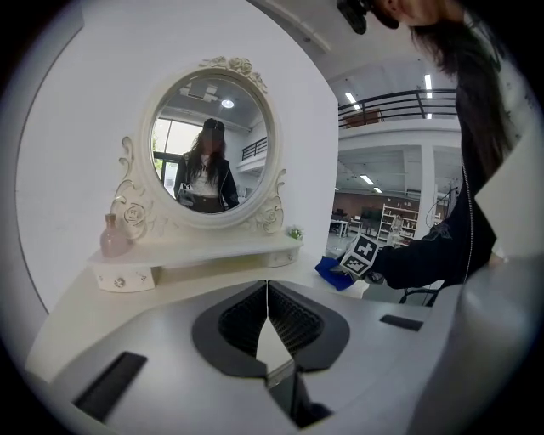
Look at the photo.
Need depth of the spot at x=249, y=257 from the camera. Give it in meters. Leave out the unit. 0.535
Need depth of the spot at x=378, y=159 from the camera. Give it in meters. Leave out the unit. 2.624
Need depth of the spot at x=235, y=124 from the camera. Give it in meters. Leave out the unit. 0.451
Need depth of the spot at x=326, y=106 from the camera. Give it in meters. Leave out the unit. 0.753
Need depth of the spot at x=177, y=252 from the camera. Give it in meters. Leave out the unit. 0.315
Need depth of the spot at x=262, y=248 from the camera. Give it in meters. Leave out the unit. 0.446
